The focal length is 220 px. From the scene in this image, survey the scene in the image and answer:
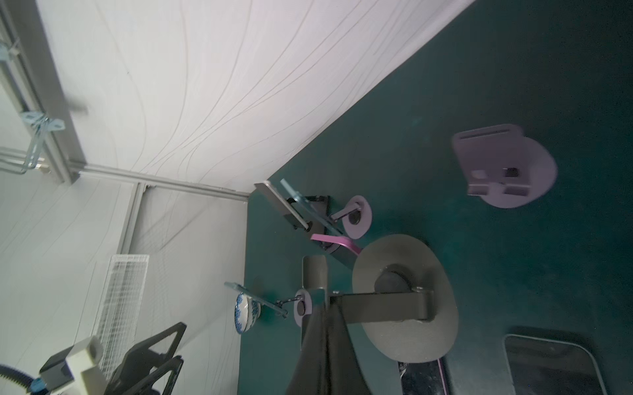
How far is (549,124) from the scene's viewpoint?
26.1cm

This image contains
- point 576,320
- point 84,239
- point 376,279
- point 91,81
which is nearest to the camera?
point 376,279

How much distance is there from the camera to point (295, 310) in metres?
0.590

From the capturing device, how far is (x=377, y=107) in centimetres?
48.4

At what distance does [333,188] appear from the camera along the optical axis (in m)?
0.556

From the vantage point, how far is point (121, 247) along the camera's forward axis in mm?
717

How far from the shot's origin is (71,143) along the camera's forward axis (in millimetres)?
615

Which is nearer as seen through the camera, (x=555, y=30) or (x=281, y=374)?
(x=555, y=30)

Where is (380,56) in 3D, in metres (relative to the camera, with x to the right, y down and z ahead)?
(0.108, -0.257, 0.454)

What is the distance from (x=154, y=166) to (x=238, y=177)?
0.910 feet

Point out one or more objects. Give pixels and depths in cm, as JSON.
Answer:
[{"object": "empty lavender stand", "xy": [503, 171], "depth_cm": 23.5}, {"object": "empty dark grey stand", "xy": [404, 300], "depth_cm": 13.7}]

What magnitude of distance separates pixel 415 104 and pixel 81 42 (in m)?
0.591

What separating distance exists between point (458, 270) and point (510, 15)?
0.346 m

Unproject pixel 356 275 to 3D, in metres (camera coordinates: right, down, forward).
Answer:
(0.025, 0.069, 0.192)

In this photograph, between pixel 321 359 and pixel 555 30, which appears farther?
pixel 555 30

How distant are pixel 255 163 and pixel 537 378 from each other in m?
0.804

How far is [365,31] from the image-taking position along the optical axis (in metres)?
0.407

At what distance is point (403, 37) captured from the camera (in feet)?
1.382
